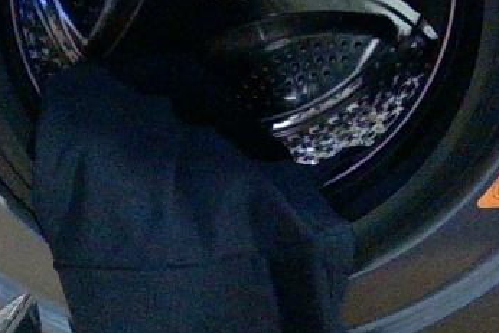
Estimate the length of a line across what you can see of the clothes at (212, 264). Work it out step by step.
Actual span: about 26.3 cm
Edge pixels: (35, 175), (346, 332)
Apparent span = sqrt((346 - 35)^2 + (332 - 175)^2) = 348 px
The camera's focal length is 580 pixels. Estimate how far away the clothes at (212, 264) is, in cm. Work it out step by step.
Depth = focal length * actual span / apparent span = 580 * 26.3 / 348 = 43.8 cm
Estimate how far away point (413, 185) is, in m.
0.44
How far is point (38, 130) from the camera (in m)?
0.43
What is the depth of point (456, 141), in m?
0.40
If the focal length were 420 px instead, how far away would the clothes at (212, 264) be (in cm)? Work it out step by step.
Depth = focal length * actual span / apparent span = 420 * 26.3 / 348 = 31.7 cm
